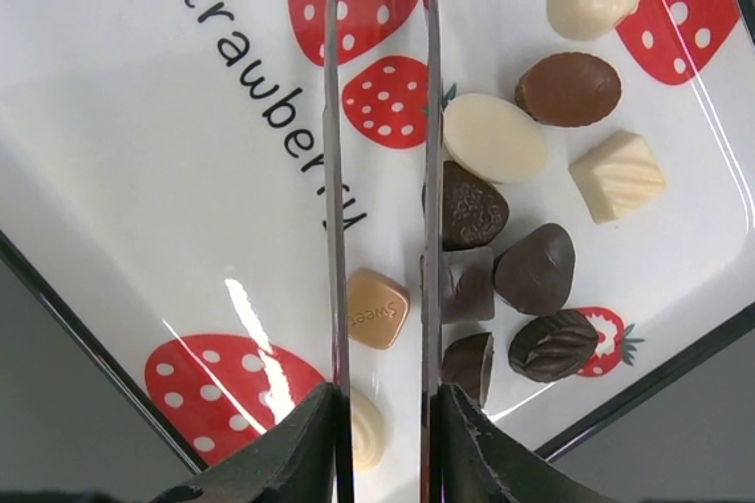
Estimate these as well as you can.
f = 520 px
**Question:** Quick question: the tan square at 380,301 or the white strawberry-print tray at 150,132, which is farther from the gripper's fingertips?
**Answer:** the white strawberry-print tray

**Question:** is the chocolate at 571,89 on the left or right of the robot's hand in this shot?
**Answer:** right

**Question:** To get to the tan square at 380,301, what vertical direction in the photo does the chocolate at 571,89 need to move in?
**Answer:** down

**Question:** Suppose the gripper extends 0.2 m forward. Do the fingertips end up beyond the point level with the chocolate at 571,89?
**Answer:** yes

